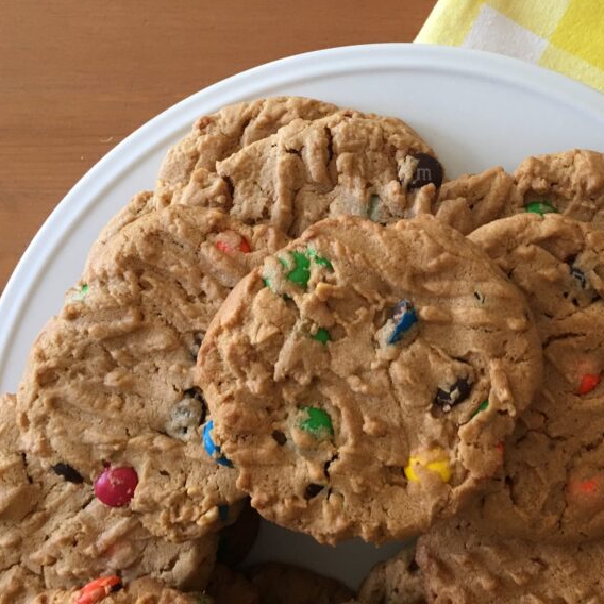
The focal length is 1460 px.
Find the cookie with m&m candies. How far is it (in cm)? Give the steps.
Position in the image: (368, 375)
Edges: (240, 473), (505, 278)
Size in pixels = sqrt((505 - 240)^2 + (473 - 278)^2) = 329 px
Actual size ≈ 9.8 cm
Depth = focal length * actual size / size in pixels = 1460 * 9.8 / 329 = 43.5 cm
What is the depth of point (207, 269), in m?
0.45
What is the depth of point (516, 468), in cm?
44.4
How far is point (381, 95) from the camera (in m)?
0.51
